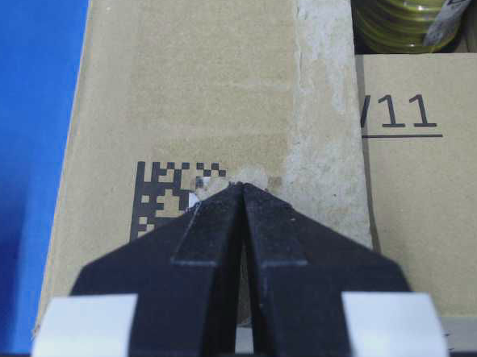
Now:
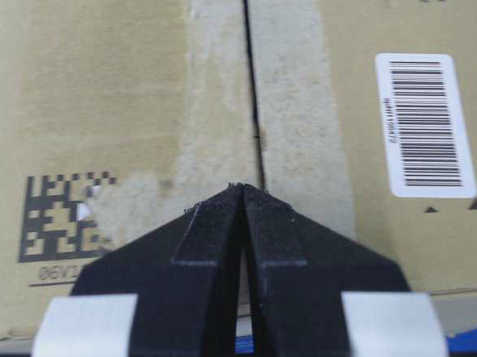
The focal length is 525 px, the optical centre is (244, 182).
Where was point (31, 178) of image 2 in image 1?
[142, 163]
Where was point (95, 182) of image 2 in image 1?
[205, 173]
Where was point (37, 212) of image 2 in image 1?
[148, 197]
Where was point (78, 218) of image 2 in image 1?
[190, 208]
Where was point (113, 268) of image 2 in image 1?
on the gripper
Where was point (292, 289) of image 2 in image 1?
on the gripper
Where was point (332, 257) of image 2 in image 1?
on the gripper
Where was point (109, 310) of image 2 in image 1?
on the gripper
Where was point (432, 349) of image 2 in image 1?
on the gripper
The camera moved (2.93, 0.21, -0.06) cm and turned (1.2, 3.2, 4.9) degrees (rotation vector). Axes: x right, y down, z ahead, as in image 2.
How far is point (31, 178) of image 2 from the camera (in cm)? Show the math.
Same point in image 1: (142, 163)
Lens distortion: small
With the camera's turn undone = (142, 163) rotated by (-1.2, -3.2, -4.9) degrees = (110, 184)
Parallax in x = 110 - 31 = 79 px
Pixels from centre = 110 - 244 = -134 px
Depth = (focal length * move right - pixels from centre * move ahead) / parallax = (525 * 2.93 - (-134) * (-0.06)) / 79 = (1538.25 - 8.04) / 79 = 1530.21 / 79 = 19.4 cm
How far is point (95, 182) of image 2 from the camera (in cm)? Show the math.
Same point in image 1: (205, 173)
Lens distortion: small
With the camera's turn undone = (205, 173) rotated by (-1.2, -3.2, -4.9) degrees = (175, 189)
Parallax in x = 175 - 95 = 80 px
Pixels from centre = 175 - 244 = -69 px
Depth = (focal length * move right - pixels from centre * move ahead) / parallax = (525 * 2.93 - (-69) * (-0.06)) / 80 = (1538.25 - 4.14) / 80 = 1534.11 / 80 = 19.2 cm
